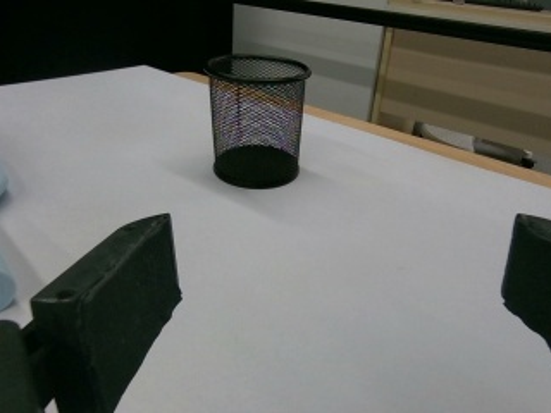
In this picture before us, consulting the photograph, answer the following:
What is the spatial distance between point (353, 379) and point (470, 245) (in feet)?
0.517

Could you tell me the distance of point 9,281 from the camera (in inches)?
8.27

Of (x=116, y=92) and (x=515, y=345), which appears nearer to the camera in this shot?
(x=515, y=345)

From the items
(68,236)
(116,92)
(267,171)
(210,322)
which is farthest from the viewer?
(116,92)

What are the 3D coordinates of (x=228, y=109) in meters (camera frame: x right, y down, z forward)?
(-0.038, -0.079, 0.309)

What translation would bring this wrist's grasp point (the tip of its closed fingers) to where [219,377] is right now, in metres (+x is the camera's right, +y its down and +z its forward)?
(-0.044, 0.076, 0.070)

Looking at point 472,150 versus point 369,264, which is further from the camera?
point 472,150

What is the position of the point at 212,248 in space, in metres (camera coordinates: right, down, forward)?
(-0.043, 0.029, 0.264)

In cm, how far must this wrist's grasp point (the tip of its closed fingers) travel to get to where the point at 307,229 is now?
17.6

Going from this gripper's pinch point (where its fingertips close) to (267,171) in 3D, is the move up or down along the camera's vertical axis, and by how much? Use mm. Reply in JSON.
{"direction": "up", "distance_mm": 37}

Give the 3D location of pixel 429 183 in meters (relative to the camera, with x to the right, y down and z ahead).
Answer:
(0.154, -0.023, 0.362)

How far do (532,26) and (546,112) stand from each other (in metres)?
0.287

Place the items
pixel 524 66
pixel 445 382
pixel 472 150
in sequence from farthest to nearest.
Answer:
pixel 472 150 → pixel 524 66 → pixel 445 382

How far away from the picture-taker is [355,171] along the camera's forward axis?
37.7 centimetres

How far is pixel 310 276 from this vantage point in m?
0.243

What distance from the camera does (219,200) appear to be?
319 millimetres

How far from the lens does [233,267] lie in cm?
24.8

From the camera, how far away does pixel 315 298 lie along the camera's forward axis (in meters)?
0.227

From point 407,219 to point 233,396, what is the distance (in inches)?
7.86

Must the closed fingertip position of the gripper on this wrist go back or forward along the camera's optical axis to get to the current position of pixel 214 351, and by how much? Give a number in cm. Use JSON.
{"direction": "forward", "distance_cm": 8.2}

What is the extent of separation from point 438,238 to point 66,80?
0.584 meters

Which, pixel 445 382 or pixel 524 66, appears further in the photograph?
pixel 524 66

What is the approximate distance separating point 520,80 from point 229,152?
125.9 cm

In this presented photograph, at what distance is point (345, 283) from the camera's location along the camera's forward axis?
0.239 metres

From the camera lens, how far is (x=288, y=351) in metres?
0.194

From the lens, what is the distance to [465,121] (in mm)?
1352

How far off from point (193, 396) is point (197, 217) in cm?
14.8
